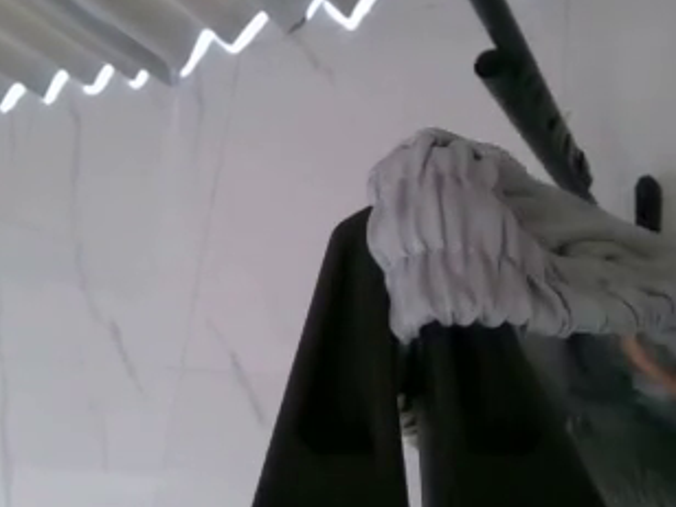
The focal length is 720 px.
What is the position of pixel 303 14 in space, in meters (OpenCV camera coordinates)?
(-0.081, -0.570, 1.696)

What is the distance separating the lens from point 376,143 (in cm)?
151.2

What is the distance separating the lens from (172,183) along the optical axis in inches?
70.10

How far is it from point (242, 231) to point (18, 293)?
28.64 inches

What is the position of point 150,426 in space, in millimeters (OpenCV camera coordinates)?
(-407, 376, 1547)

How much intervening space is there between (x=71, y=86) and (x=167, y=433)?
3.813ft

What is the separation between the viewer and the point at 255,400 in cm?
145.7

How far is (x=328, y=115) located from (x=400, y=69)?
19.0cm

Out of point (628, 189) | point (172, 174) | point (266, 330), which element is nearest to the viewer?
point (628, 189)

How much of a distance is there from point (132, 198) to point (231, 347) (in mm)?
547

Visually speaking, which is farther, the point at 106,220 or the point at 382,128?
the point at 106,220

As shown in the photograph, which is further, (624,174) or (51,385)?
(51,385)

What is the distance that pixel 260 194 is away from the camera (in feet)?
5.358

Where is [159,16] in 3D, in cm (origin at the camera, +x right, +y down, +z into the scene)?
(-43.2, -57.4, 171.6)

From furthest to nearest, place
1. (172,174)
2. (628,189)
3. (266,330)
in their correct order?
(172,174) → (266,330) → (628,189)

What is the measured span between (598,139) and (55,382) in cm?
133.7

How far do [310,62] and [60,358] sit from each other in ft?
3.102

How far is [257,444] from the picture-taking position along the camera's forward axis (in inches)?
54.89

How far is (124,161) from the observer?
1898 millimetres

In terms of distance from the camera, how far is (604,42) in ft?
4.372

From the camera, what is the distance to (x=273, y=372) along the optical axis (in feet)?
4.791

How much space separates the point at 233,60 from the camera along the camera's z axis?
1.814m

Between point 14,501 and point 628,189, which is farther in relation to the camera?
point 14,501
